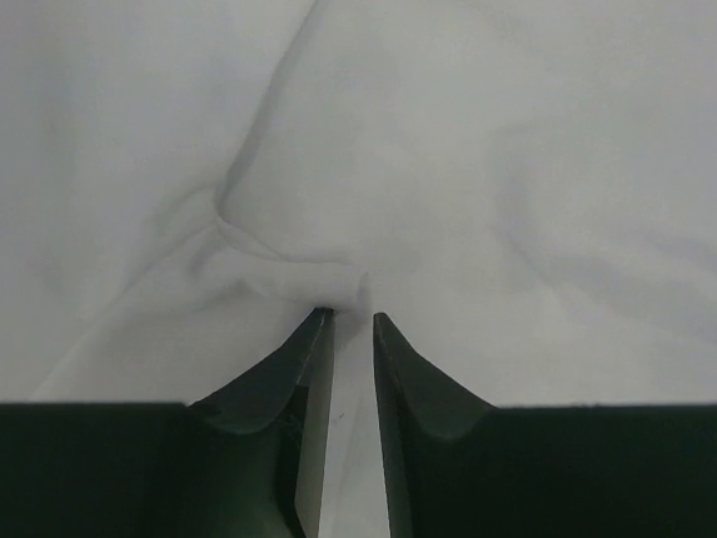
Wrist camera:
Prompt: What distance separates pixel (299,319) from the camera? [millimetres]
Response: 164

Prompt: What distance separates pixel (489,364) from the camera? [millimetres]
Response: 187

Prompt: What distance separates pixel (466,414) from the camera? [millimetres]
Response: 74

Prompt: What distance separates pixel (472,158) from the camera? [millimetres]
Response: 155

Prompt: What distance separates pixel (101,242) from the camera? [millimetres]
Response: 142

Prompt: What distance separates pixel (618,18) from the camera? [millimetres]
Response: 148

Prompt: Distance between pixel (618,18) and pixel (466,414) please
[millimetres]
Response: 139

